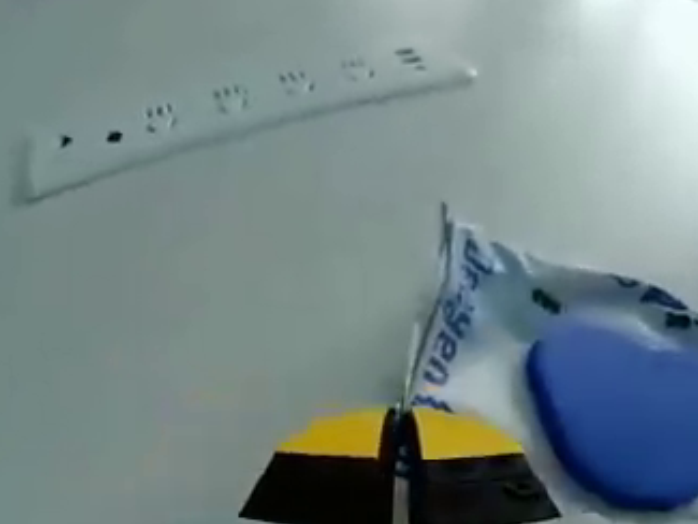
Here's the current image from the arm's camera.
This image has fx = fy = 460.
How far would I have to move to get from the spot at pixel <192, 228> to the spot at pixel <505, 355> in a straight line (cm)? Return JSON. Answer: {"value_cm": 14.6}
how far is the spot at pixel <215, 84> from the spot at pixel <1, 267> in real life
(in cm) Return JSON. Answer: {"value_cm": 16.8}
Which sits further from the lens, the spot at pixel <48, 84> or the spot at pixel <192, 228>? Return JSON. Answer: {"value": "spot at pixel <48, 84>"}
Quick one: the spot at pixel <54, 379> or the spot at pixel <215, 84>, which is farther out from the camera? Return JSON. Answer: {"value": "spot at pixel <215, 84>"}
